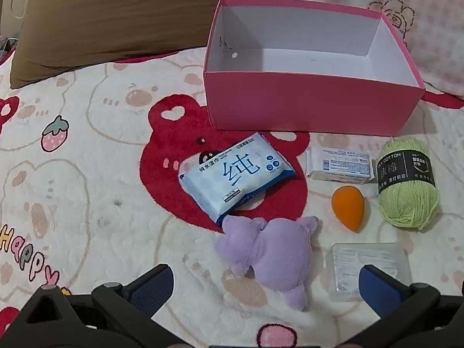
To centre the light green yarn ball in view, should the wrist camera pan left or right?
right

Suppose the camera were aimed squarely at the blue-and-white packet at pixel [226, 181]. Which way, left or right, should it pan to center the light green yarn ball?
right

